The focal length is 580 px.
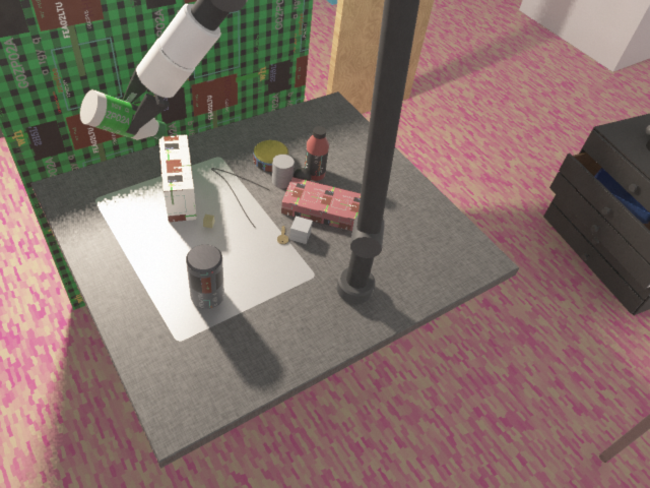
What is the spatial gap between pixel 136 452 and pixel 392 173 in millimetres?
1065

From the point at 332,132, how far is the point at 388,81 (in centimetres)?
72.8

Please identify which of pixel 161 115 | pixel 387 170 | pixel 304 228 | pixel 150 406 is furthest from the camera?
pixel 161 115

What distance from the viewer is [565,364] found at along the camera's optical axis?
1988 millimetres

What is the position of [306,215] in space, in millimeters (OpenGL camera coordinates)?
(-42, 65, -1290)

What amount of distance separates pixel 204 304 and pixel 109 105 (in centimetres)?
40.6

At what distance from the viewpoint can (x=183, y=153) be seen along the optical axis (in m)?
1.263

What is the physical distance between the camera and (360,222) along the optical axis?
101.7cm

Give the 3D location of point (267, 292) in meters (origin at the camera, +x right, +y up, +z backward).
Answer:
(-0.115, -0.097, -1.160)

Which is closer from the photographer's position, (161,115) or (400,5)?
(400,5)

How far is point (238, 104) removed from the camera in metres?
1.707

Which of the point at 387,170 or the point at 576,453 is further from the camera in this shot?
the point at 576,453

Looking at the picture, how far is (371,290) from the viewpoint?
3.772 ft

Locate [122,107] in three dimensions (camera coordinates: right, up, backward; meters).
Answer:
(-0.319, 0.215, -0.909)

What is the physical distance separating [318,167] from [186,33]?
580mm

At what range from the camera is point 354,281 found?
1.130 m

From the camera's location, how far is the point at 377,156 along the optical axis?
891 mm

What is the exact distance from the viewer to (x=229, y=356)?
1059 mm

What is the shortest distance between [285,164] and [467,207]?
1323mm

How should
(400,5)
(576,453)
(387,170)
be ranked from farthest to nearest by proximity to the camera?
(576,453), (387,170), (400,5)

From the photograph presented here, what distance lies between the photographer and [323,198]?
1297mm

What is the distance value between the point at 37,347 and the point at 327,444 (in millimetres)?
964
